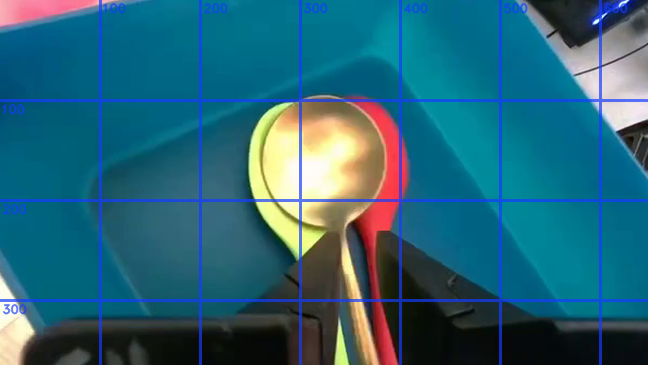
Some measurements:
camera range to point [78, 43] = 83 mm
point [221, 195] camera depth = 134 mm
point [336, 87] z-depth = 168 mm
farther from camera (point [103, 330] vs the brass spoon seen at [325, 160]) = the brass spoon seen at [325, 160]
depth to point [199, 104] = 130 mm
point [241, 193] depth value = 137 mm
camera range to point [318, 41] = 147 mm
